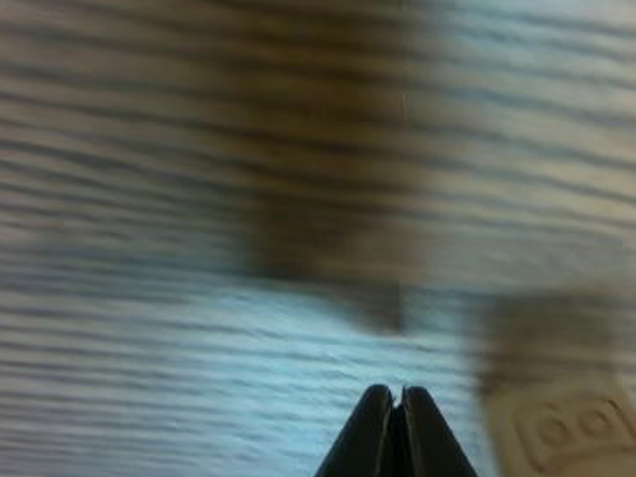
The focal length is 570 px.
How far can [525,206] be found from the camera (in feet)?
0.33

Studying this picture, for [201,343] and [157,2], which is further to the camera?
[201,343]

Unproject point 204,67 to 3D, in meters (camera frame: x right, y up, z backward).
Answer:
(-0.018, 0.028, -0.095)

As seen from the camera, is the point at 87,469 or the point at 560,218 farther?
the point at 87,469

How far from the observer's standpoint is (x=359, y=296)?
0.11m

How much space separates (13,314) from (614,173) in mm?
114

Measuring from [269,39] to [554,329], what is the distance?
0.08 metres

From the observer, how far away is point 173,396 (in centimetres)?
11.9

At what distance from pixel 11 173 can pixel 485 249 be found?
84 millimetres

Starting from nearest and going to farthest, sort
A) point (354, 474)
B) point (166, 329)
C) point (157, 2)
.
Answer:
point (354, 474) → point (157, 2) → point (166, 329)

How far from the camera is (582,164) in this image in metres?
0.10

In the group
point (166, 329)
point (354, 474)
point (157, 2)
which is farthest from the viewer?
point (166, 329)

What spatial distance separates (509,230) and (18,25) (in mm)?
89

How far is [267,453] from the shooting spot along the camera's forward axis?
0.403 ft

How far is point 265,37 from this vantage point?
92mm

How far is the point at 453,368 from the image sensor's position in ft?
0.37

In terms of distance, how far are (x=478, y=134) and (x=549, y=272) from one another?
0.03 meters

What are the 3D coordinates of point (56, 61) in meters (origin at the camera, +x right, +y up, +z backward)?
(-0.042, 0.029, -0.096)

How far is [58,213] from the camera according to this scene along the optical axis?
10.6 cm

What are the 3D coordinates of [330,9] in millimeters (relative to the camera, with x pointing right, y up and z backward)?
(2, 37, -90)

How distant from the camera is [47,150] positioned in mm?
102
